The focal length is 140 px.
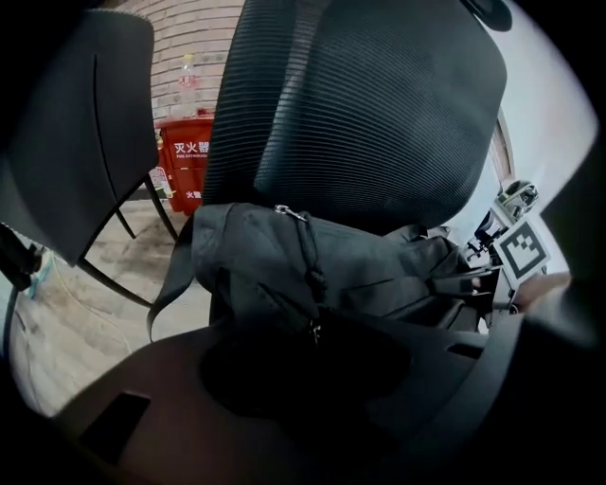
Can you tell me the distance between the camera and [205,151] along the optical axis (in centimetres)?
44.8

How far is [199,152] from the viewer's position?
0.443 meters

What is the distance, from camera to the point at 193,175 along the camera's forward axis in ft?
1.695

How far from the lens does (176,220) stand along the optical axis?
2.123ft

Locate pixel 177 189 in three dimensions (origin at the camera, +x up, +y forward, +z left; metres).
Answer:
(0.260, 0.560, 0.634)

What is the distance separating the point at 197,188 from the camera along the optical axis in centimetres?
56.6

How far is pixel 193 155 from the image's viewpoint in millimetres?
448

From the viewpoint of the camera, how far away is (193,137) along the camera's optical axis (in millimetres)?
393

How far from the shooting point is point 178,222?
64.3 centimetres

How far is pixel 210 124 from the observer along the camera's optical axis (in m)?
0.374
